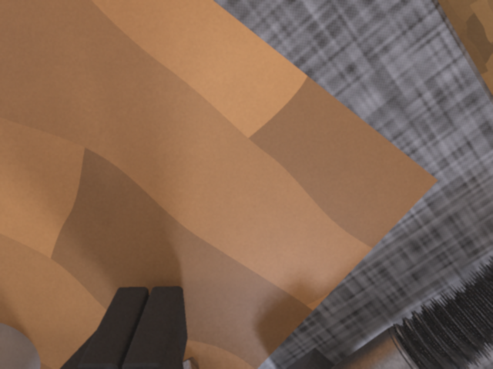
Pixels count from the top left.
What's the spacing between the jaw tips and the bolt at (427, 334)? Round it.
8cm
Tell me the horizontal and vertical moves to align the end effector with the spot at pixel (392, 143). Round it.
Right 7cm, then up 5cm
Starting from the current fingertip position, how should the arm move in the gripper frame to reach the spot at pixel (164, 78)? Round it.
Right 1cm, then up 7cm, then forward 1cm
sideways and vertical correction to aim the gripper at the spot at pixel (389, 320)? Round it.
Right 7cm, then down 1cm
